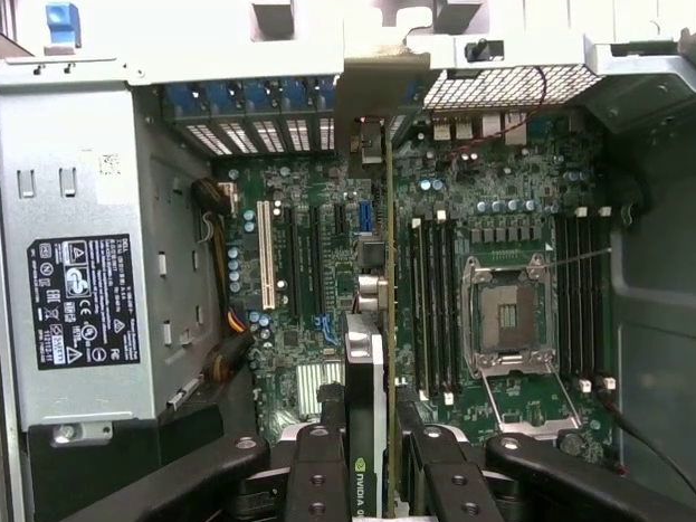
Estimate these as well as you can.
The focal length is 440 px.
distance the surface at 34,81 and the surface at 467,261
31.0 cm
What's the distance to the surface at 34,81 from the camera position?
20.7 cm
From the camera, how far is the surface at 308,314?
36.4 cm
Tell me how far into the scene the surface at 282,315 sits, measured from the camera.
36.2 cm
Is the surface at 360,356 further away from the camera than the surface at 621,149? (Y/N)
N
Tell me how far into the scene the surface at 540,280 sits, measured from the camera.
37.1 cm
